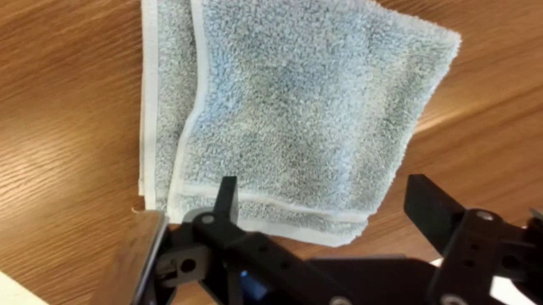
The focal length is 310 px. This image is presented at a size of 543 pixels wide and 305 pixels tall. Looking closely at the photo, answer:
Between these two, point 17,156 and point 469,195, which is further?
point 469,195

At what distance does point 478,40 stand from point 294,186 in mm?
160

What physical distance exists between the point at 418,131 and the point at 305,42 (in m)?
0.118

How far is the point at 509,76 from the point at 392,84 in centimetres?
10.0

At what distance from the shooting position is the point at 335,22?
17.9cm

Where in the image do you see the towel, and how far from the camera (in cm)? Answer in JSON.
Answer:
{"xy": [289, 106], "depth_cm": 19.9}

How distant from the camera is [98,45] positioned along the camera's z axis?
17.8 centimetres

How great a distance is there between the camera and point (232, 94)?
19.3 centimetres

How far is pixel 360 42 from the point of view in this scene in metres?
0.188

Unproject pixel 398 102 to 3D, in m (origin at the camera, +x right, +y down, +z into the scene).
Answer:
(0.085, -0.034, 0.208)

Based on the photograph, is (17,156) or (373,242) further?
(373,242)

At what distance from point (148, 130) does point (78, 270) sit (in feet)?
0.494

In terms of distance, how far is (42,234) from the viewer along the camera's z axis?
0.235 metres

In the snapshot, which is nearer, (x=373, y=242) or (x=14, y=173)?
(x=14, y=173)

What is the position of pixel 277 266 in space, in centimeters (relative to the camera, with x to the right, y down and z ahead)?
(0.2, 3.0, 8.3)

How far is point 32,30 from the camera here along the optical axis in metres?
0.169

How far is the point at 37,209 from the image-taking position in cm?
22.2

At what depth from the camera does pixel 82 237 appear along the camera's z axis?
0.243 m
